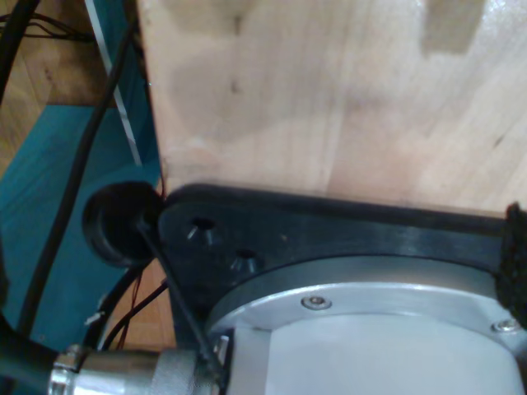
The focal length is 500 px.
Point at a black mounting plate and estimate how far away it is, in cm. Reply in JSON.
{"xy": [224, 236], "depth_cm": 13.4}
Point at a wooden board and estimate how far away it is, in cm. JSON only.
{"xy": [384, 100], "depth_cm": 10.2}
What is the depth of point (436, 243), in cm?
12.5
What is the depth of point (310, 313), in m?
0.140
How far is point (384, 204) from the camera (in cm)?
12.6
